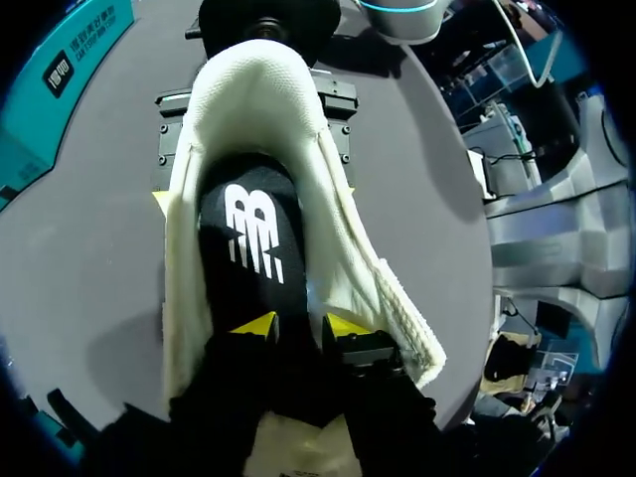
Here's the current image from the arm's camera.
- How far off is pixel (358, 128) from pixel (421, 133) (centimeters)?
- My estimate is 11 centimeters.
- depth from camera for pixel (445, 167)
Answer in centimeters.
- 24 centimeters.
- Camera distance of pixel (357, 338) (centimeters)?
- I'd say 8 centimeters.
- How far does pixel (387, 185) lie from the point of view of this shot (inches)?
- About 8 inches.
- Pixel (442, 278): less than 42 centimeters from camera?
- Yes
